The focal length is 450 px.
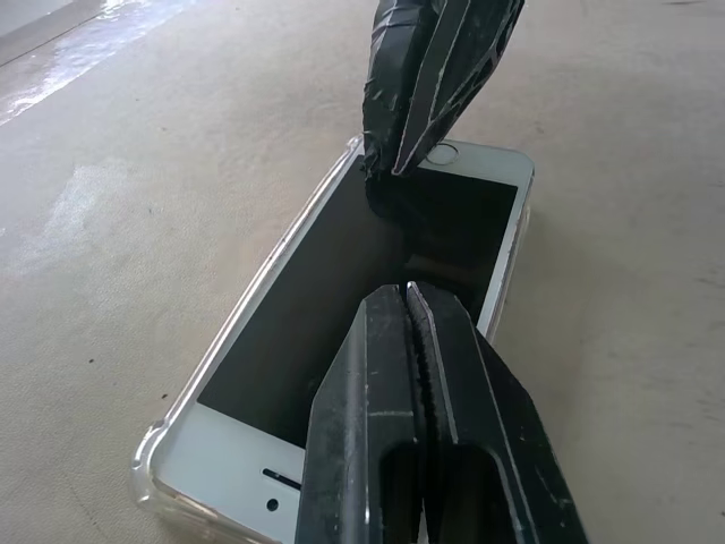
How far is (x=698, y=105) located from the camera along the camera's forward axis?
178mm

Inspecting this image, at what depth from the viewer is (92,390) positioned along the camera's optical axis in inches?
4.16

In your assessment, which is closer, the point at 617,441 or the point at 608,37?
the point at 617,441

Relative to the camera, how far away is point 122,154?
158 millimetres

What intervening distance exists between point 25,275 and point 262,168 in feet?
0.254

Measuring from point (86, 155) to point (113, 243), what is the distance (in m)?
0.047

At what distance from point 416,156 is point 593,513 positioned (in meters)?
0.094

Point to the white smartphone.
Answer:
[329, 312]

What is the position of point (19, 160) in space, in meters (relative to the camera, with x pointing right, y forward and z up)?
(-0.121, 0.155, 0.039)

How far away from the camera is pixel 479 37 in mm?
111

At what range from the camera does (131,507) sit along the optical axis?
90mm

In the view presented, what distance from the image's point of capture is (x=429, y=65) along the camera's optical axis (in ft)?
0.370

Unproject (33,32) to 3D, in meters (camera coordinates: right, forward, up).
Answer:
(-0.159, 0.214, 0.116)

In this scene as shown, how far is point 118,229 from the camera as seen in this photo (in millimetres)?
137

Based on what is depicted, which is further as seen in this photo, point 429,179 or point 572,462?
point 429,179

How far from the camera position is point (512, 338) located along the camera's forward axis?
0.116 meters

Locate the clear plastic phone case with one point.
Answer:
(147,459)

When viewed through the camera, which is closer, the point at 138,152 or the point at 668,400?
the point at 668,400
